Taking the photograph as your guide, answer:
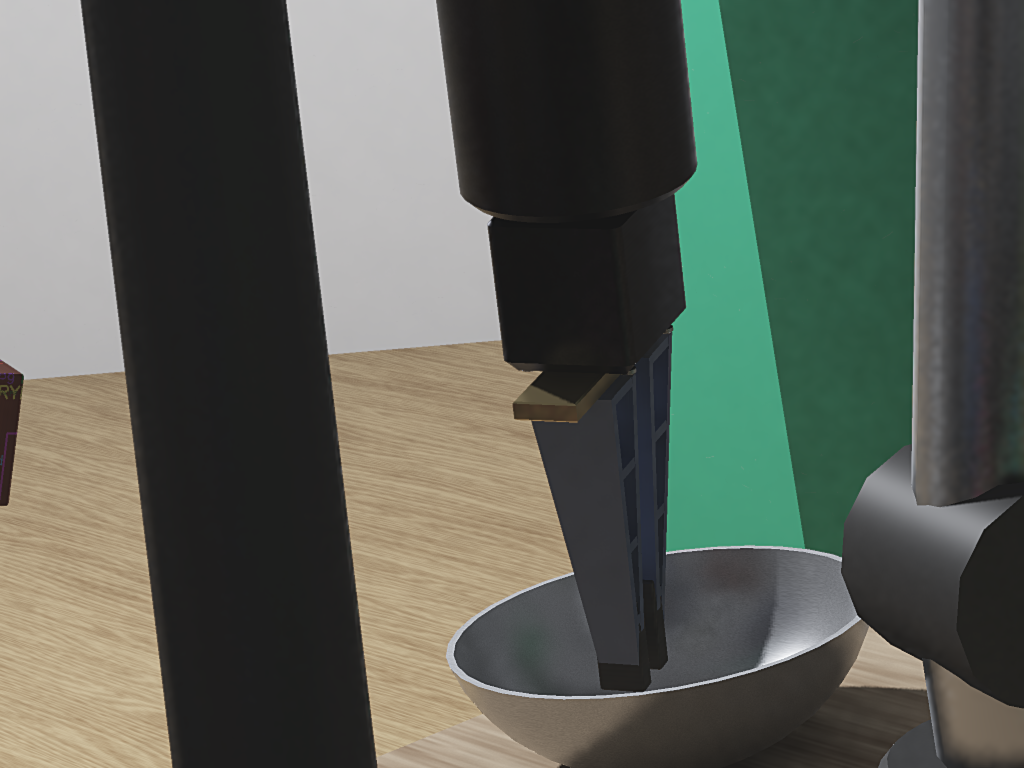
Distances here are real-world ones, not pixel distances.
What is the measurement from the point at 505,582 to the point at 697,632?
2.293 metres

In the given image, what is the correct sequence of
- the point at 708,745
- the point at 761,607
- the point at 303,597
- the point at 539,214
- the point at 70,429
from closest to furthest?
the point at 303,597 < the point at 539,214 < the point at 708,745 < the point at 761,607 < the point at 70,429

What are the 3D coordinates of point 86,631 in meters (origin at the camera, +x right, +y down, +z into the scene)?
(-0.433, 0.252, 3.979)

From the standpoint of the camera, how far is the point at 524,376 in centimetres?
466.8

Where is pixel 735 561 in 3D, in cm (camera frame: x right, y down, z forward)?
(9.2, 7.3, 161.0)

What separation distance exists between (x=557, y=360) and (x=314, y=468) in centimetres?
34.1

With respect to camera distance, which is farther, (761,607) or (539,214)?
(761,607)

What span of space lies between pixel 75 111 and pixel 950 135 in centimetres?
370.2

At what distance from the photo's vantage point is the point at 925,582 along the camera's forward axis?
134.2cm

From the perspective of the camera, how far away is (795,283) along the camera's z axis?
10.145 feet

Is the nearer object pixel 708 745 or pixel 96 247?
pixel 708 745

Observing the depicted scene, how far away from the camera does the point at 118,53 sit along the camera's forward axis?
830 millimetres

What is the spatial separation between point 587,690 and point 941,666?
0.257 m

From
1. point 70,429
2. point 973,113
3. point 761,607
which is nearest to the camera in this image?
point 973,113

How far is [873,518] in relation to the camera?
1.383 metres

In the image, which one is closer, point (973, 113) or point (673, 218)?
point (673, 218)

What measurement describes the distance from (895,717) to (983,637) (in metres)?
0.217

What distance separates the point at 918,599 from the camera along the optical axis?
4.419 feet

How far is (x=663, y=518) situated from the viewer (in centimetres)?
122.5

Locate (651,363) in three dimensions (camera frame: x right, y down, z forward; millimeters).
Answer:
(43, -6, 1198)

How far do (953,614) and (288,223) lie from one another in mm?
539

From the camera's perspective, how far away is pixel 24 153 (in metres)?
4.990

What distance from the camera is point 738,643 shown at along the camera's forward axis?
5.251 feet
